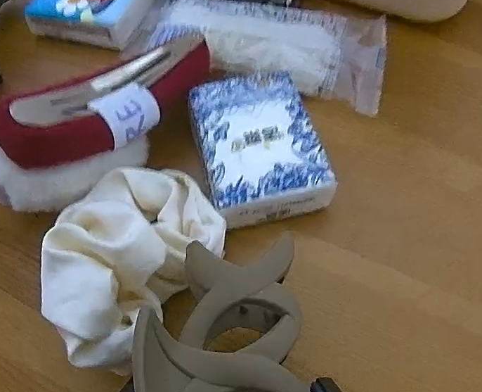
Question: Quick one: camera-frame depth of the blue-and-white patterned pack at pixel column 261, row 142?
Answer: 209 mm.

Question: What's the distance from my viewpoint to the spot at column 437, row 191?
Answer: 224 mm.

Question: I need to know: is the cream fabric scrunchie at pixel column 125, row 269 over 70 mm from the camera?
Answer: Yep.

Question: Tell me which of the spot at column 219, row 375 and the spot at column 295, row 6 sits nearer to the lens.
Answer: The spot at column 219, row 375.

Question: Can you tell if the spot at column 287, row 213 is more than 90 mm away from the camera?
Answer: Yep.

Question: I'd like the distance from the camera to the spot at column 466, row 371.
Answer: 183 mm.

